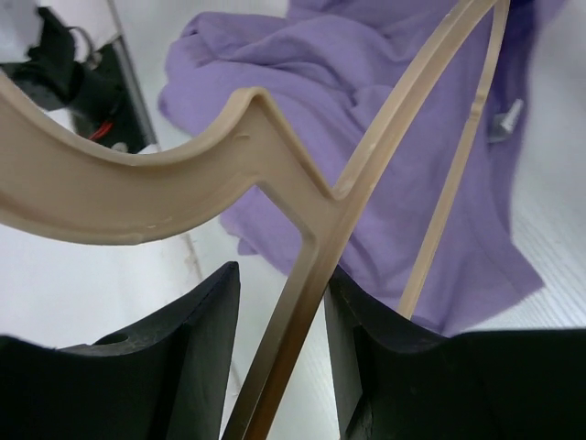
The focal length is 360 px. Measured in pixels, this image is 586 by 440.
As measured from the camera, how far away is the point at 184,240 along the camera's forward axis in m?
0.41

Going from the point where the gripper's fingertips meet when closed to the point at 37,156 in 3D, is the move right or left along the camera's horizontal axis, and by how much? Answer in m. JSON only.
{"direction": "left", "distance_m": 0.042}

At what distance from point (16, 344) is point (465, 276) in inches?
11.83

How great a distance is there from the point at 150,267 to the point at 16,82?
242mm

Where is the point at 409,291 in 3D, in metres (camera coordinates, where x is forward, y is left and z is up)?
(0.273, -0.087, -0.052)

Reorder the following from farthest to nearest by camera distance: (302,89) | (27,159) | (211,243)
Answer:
(211,243) > (302,89) > (27,159)

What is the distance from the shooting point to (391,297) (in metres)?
0.29

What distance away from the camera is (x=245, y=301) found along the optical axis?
1.201ft

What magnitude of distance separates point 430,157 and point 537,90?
0.10 m

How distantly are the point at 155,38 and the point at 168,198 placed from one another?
508mm

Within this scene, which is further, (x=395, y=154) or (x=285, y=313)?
(x=395, y=154)

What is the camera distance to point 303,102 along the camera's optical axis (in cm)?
34.5

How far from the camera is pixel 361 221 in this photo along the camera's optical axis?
1.011ft

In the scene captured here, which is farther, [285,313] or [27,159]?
[285,313]

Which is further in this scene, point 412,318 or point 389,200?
point 389,200

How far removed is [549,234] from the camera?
0.28 metres

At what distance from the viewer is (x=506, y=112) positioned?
30.1 centimetres

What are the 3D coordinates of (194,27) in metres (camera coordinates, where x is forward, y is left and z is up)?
(0.419, 0.117, 0.227)

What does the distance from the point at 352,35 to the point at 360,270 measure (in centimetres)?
21.3

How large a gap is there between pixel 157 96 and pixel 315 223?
437 millimetres

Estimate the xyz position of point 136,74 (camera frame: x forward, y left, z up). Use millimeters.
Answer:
(497, 219, 205)

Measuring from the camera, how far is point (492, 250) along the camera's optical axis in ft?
0.93

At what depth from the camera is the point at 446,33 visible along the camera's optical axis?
0.445ft

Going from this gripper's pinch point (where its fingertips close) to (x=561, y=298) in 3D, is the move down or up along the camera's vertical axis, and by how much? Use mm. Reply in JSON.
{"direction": "down", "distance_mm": 37}

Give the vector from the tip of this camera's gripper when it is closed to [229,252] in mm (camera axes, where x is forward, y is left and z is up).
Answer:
(235, 64, -12)

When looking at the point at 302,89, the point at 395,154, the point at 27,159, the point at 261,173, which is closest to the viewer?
the point at 27,159

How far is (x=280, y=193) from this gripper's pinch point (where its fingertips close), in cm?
5.2
